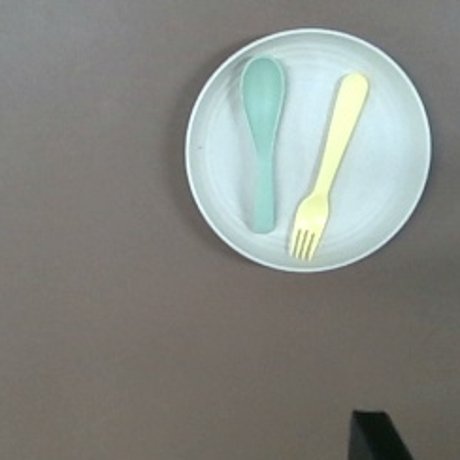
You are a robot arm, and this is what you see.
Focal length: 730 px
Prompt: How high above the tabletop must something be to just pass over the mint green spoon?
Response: 0.7 in

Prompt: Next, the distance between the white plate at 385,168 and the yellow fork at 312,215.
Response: 2.9 in

